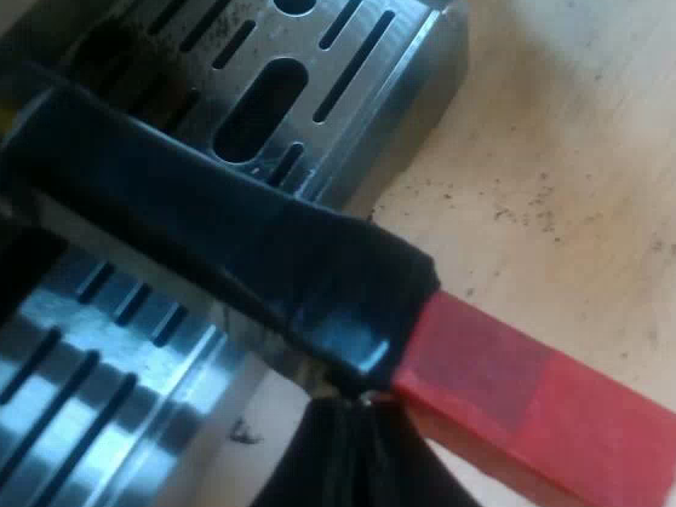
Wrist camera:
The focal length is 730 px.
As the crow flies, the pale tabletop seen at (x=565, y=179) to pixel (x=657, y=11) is 0.135m.
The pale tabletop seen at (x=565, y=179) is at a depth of 0.374m.
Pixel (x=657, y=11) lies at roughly 0.431m from the camera.
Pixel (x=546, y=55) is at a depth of 0.407m.
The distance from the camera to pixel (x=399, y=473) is 0.089m.
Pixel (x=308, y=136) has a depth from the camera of 0.290m.
